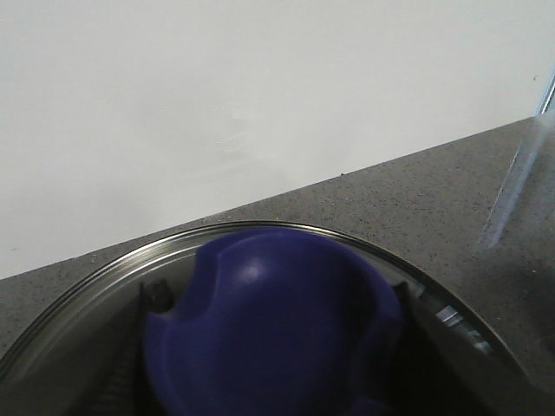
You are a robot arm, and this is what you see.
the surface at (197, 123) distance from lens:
36.8 centimeters
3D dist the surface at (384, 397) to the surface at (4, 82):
29.5 centimeters
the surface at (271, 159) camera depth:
43.6 centimeters
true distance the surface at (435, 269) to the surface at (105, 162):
30.1 centimeters
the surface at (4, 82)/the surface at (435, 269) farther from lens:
the surface at (435, 269)
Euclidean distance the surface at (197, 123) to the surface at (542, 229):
36.6 centimeters
